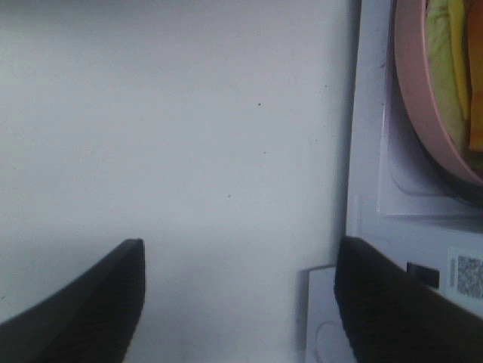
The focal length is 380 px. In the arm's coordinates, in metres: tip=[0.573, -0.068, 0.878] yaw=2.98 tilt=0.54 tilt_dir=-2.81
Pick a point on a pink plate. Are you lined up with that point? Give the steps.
Pink plate: pixel (410, 35)
Where the gripper would land: (138, 196)
Error right in the picture: about 0.153 m
Error up in the picture: about 0.100 m
Picture right, in the arm's axes = (cos(yaw), sin(yaw)) = (cos(2.98), sin(2.98)) = (-0.987, 0.161)
Picture up, in the arm's axes = (-sin(yaw), cos(yaw)) = (-0.161, -0.987)
Move = error right * picture right + error up * picture up = 0.153 * (-0.987, 0.161) + 0.100 * (-0.161, -0.987) = (-0.167, -0.074) m
New position = tip + move = (0.573, -0.068) + (-0.167, -0.074) = (0.406, -0.142) m
Distance to move = sqrt((-0.167)^2 + (-0.074)^2) = 0.183 m
Lined up (within 0.02 m)? 0.183 >= 0.02, so no
